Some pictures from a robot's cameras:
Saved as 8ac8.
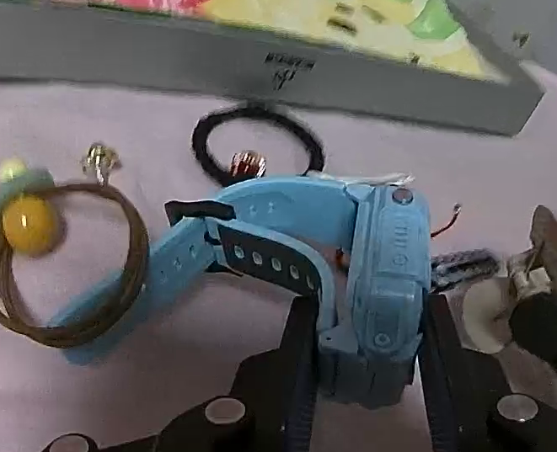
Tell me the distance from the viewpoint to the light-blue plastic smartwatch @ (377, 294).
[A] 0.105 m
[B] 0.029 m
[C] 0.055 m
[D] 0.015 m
[A]
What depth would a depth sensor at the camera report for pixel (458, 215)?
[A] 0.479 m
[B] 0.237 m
[B]
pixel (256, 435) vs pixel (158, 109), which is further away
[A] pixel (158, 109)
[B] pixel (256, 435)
[A]
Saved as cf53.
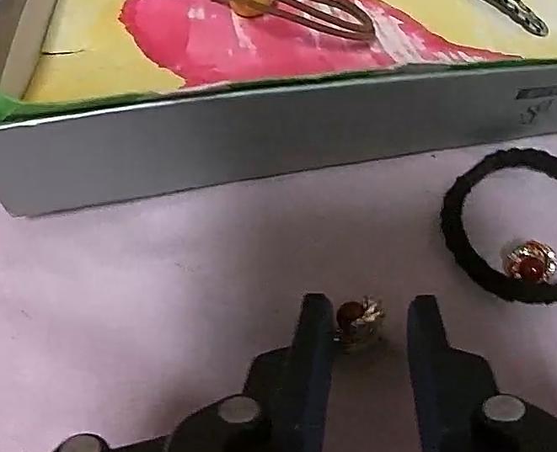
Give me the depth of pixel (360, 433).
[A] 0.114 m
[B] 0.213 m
[A]
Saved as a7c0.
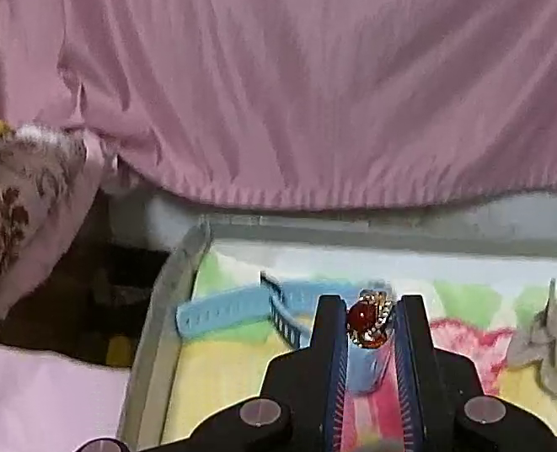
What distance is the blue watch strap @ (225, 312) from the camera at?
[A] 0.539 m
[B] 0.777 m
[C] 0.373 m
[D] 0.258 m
[D]
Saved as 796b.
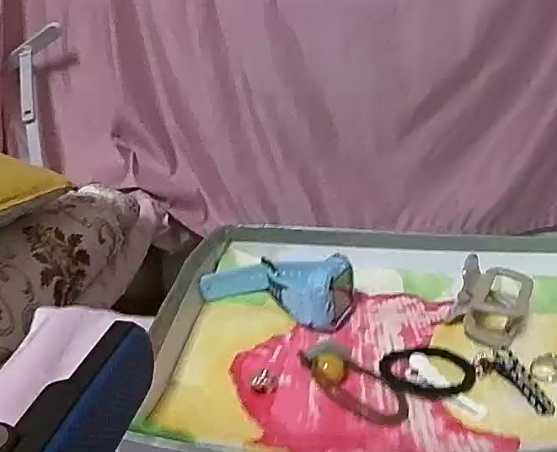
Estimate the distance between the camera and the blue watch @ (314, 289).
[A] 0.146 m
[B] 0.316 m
[B]
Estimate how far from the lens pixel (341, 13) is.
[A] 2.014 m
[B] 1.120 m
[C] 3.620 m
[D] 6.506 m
[B]
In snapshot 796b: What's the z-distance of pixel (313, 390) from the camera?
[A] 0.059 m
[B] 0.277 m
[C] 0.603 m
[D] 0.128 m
[B]
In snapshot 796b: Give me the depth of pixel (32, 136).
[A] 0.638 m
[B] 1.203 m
[B]
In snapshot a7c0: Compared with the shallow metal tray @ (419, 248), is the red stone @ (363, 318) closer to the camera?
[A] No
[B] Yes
[B]
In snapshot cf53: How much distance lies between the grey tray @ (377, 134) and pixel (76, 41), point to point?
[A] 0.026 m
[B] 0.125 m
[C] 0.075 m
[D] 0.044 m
[B]
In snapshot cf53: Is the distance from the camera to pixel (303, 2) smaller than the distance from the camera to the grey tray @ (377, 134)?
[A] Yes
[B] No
[B]
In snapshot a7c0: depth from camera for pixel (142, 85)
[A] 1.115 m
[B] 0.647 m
[A]
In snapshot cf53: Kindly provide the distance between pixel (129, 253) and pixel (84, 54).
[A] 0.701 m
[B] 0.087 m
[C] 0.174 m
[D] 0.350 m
[B]
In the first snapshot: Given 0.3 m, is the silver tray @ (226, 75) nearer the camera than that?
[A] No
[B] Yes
[B]
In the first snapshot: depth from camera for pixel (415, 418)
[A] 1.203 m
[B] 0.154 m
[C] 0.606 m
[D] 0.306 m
[B]
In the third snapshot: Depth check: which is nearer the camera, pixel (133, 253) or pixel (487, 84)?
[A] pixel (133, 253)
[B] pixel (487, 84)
[B]
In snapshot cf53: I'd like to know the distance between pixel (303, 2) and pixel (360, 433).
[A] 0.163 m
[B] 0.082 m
[A]
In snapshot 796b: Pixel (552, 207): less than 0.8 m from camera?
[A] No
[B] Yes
[A]
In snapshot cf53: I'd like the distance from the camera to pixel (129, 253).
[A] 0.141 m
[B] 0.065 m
[A]
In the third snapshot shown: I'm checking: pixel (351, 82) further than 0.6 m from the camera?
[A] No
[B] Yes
[B]
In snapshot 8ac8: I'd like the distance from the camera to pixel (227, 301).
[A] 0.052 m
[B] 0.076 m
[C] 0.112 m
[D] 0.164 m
[D]
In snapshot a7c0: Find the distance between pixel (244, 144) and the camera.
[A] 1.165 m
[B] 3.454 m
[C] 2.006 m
[A]
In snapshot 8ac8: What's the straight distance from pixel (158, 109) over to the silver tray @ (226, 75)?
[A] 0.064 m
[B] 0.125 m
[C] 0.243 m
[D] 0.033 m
[D]
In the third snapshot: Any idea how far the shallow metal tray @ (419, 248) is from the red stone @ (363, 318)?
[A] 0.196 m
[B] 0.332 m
[A]
